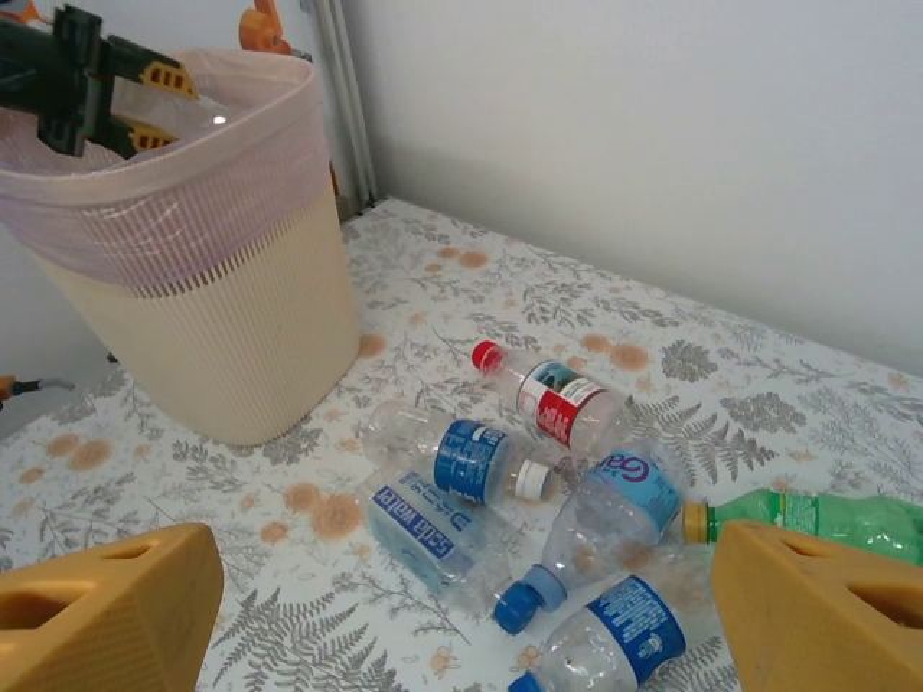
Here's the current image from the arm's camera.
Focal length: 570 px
Find the left/right offset of the red-capped bottle at pixel (555, 398) relative to the tips of the gripper. In inches, please.

Maybe 3.2 inches right.

What's the range from the camera to the red-capped bottle at pixel (555, 398), in inches?

Somewhere near 19.5 inches.

How far must I push the gripper forward so the fingertips line up with the green bottle at pixel (811, 516), in inches?

That'd be 9.2 inches.

